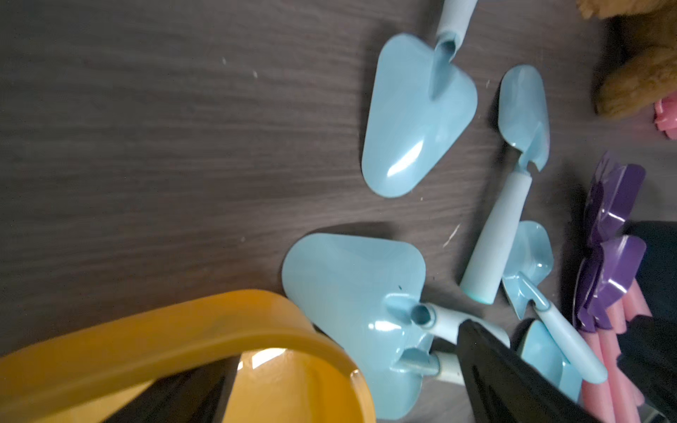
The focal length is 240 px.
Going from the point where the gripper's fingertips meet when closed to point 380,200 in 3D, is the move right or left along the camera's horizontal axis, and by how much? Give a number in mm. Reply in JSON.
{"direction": "right", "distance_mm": 24}

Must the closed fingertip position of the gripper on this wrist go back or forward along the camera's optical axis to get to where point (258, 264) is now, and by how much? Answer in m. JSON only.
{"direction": "forward", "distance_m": 0.035}

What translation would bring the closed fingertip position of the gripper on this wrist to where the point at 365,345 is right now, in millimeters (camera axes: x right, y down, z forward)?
(12, 27, 43)

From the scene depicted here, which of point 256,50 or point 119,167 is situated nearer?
point 119,167

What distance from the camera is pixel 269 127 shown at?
0.13m

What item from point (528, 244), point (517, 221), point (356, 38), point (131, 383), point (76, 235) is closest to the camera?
point (131, 383)

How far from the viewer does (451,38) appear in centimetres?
14.6

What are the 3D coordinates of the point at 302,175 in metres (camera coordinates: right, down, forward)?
(-0.024, -0.015, 0.138)

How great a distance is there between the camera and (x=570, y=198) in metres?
0.26

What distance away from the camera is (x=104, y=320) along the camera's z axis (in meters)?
0.10

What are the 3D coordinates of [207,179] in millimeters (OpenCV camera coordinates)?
(-68, -11, 118)

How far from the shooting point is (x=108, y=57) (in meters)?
0.10

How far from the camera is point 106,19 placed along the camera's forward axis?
0.10 metres

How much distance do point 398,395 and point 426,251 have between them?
0.314ft

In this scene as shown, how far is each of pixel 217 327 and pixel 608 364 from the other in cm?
41.7

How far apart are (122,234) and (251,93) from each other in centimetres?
8.6

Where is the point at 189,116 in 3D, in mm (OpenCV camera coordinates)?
(-74, -39, 113)

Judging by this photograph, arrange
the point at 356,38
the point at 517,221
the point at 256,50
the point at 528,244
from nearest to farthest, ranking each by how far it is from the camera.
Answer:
the point at 256,50 → the point at 356,38 → the point at 517,221 → the point at 528,244

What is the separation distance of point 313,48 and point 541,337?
1.091 feet

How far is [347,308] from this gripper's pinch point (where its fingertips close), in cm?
3.8

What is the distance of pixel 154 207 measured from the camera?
0.360ft

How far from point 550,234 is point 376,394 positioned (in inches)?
9.25

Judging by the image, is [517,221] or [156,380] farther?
[517,221]

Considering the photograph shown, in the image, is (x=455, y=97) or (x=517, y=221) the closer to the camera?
(x=455, y=97)

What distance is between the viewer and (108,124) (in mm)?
102

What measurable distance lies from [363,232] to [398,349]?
0.244ft

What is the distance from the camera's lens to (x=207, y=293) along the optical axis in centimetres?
12.0
